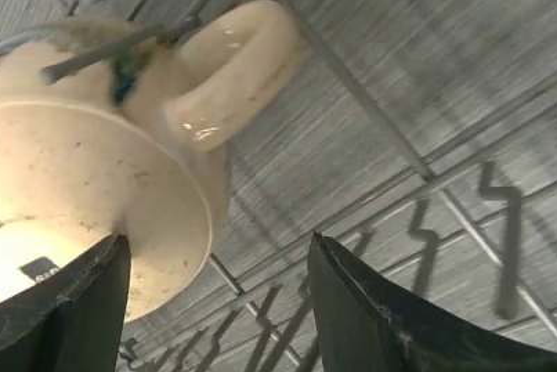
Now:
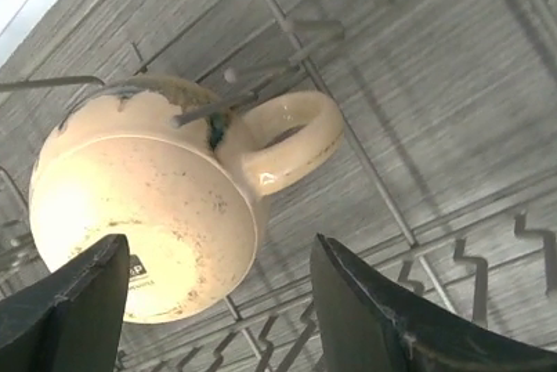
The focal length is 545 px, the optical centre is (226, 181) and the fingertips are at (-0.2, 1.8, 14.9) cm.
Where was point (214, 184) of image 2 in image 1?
[125, 150]
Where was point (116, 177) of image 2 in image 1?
out of view
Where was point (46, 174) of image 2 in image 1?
out of view
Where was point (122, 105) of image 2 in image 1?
out of view
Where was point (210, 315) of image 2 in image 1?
[209, 292]
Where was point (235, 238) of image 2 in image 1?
[171, 215]
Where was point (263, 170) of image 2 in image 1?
[193, 120]
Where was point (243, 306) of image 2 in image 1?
[246, 275]
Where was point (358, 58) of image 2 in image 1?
out of view
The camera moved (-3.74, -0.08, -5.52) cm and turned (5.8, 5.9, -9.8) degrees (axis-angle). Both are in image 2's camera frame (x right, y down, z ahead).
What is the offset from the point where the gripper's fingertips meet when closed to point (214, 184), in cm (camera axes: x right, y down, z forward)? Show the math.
Match in image 1: (125, 150)
Lens distortion: small
With the camera's turn undone = (125, 150) rotated by (-5.8, -5.9, 9.8) degrees = (68, 183)
Shift in x = 68 − 214 = -146 px
Pixels from centre = 68 − 226 = -158 px
Depth = (focal length × move right − pixels from centre × move ahead) / shift = (545 × (-3.74) − (-158) × (-5.52)) / (-146) = (-2038.3 − 872.16) / (-146) = -2910.46 / (-146) = 19.9 cm
Right of the camera = (x − centre x) × depth / focal length = (214 − 226) × 19.9 / 545 = -0.4 cm
Down from the camera = (y − centre y) × depth / focal length = (184 − 181) × 19.9 / 545 = 0.1 cm
Offset = (right, down, depth) − fingertips = (-0.4, 0.1, 19.9) − (-0.2, 1.8, 14.9) = (-0.2, -1.7, 5.0) cm
Is that point where the fingertips would close? no
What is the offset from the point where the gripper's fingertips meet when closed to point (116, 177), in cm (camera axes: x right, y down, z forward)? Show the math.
Match in image 1: out of view, so can't triangulate
Depth ≈ 19.4 cm
Right of the camera = (x − centre x) × depth / focal length = (116 − 226) × 19.4 / 545 = -3.9 cm
Down from the camera = (y − centre y) × depth / focal length = (177 − 181) × 19.4 / 545 = -0.1 cm
Offset = (right, down, depth) − fingertips = (-3.9, -0.1, 19.4) − (-0.2, 1.8, 14.9) = (-3.7, -1.9, 4.5) cm
Is that point where the fingertips would close? no
